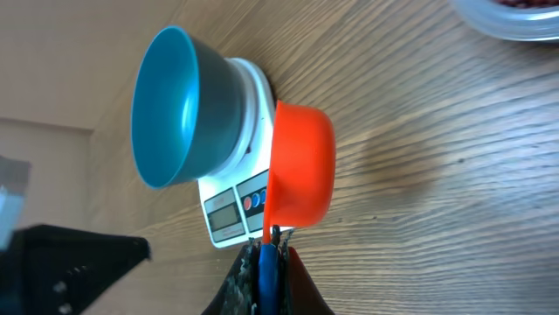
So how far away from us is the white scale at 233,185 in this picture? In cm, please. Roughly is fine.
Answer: approximately 33cm
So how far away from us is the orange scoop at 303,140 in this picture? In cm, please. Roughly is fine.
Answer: approximately 12cm
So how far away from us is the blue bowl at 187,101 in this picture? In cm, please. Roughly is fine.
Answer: approximately 37cm
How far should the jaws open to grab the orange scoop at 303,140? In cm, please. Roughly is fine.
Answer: approximately 3cm
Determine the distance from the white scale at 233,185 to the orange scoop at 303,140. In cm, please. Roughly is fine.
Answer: approximately 22cm
